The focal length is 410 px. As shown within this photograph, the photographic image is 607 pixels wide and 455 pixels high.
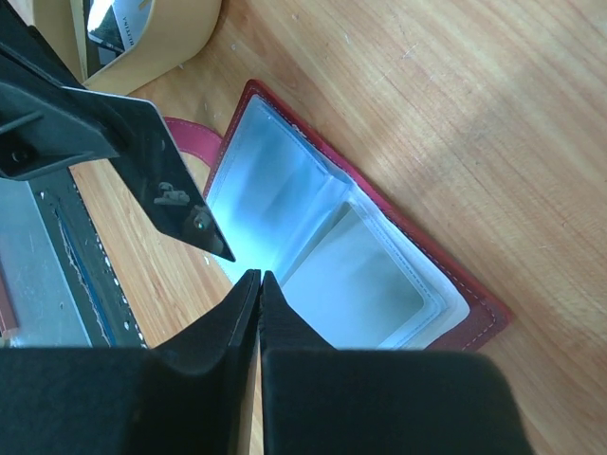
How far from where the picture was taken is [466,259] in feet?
0.50

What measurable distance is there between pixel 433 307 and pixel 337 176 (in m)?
0.07

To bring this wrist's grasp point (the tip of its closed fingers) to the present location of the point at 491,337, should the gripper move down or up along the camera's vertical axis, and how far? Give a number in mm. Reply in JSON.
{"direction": "down", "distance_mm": 21}

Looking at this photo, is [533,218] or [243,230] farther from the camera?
[243,230]

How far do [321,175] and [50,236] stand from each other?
1.437ft

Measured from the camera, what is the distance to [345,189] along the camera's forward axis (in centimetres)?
17.2

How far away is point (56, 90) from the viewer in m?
0.15

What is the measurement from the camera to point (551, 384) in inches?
5.50

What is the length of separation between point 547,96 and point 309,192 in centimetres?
9.4

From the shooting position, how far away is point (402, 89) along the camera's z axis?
0.16 meters

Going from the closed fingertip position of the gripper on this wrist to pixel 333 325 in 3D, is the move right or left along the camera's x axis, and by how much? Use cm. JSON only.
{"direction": "right", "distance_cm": 2.9}

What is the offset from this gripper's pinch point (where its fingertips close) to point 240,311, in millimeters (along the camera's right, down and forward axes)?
(1, 2, -48)

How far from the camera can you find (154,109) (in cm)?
12.8

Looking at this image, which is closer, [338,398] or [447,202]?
[338,398]

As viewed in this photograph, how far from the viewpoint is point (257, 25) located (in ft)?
0.66

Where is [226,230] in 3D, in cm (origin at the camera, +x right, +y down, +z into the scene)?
(-4.4, 0.2, 22.8)

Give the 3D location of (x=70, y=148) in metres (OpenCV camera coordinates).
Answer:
(-0.095, -0.032, 0.160)

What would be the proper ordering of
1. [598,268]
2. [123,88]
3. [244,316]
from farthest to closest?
[123,88], [598,268], [244,316]

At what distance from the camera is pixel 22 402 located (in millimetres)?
29

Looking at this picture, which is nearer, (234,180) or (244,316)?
(244,316)

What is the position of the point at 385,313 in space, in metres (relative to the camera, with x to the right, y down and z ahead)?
(0.032, 0.033, 0.161)

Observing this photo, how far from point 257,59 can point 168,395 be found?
19.6cm

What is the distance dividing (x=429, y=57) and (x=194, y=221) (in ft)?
0.36

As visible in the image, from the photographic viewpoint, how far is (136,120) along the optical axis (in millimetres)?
137

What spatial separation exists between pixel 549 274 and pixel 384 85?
0.09 meters

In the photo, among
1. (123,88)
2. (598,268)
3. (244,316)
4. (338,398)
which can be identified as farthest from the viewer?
(123,88)

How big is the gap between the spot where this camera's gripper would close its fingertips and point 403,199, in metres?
0.07
